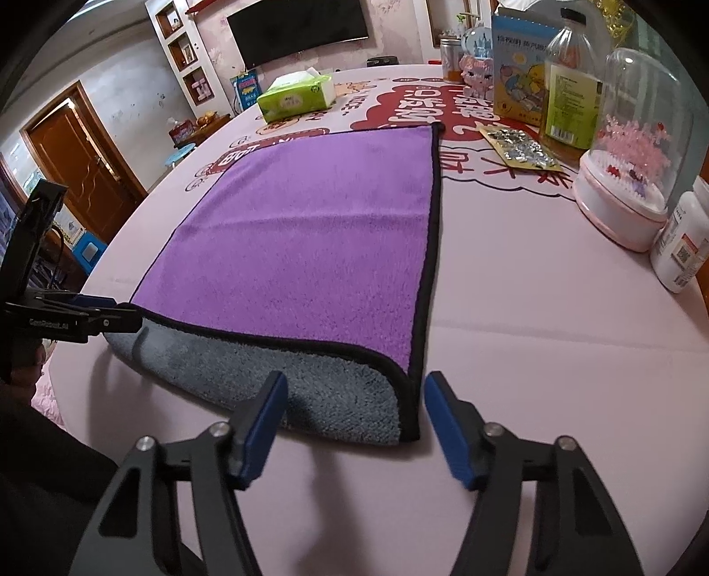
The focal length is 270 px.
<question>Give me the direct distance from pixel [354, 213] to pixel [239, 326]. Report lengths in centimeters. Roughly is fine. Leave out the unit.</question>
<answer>12</answer>
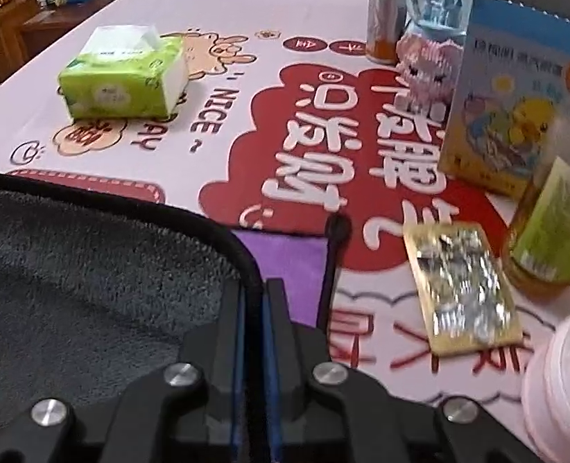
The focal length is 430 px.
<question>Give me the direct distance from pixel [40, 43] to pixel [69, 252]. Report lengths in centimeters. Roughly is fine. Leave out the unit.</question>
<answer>246</answer>
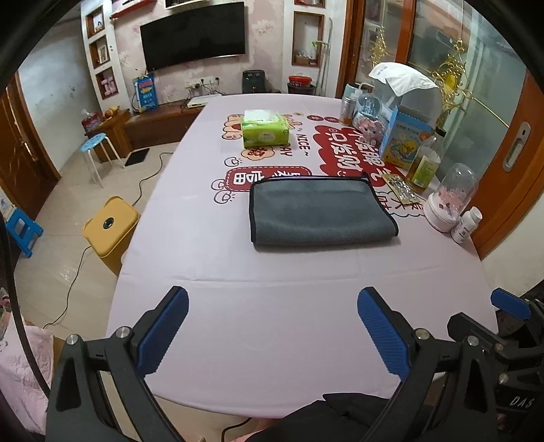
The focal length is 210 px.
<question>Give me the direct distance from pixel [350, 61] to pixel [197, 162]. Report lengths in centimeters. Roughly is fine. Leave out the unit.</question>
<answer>153</answer>
